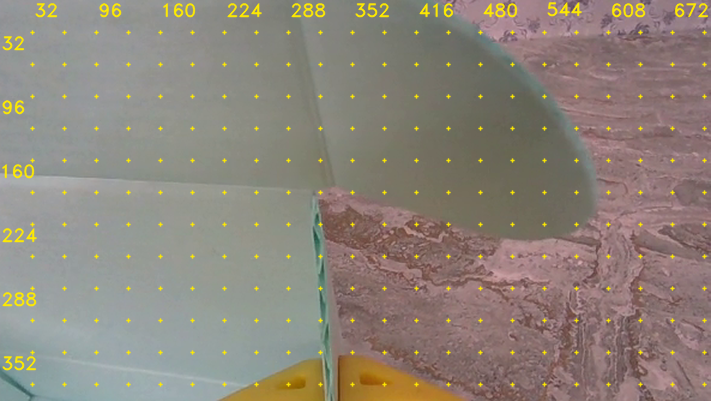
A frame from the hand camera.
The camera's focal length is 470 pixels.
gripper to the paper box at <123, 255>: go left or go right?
left
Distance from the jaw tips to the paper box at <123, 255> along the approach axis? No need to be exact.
approx. 18 mm
